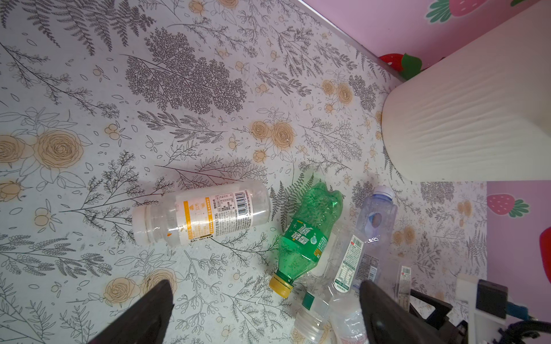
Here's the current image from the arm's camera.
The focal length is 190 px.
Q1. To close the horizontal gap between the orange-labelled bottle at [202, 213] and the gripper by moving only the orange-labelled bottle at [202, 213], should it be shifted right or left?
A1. right

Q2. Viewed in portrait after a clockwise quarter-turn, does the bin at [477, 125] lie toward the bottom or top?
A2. bottom

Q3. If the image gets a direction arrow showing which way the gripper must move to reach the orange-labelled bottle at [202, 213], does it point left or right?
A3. left

